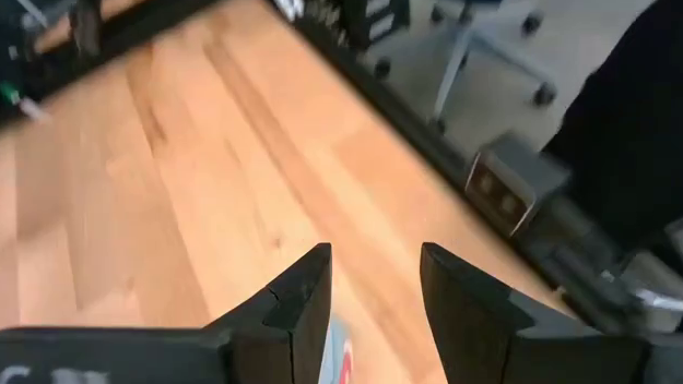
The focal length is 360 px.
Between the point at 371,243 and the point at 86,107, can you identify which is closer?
the point at 371,243

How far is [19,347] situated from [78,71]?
53.0 centimetres

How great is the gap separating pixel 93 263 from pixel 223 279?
0.407 feet

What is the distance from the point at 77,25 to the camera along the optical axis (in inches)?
16.12

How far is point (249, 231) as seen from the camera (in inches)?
10.97

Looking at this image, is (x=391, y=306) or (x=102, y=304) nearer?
(x=391, y=306)

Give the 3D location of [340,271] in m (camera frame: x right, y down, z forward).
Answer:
(-0.001, 0.056, 0.248)

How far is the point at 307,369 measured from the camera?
0.230ft

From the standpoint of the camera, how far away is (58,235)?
1.039 ft

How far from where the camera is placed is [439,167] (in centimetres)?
26.9

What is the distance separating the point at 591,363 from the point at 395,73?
1.415 meters

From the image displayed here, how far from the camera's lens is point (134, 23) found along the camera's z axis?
1.480 feet

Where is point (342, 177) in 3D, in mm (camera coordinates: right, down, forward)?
(1, -12, 288)

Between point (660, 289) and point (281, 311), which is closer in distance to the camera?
point (281, 311)

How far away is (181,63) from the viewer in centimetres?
41.4

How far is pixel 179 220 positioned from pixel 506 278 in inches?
10.02

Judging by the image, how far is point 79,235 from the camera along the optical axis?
1.022 ft
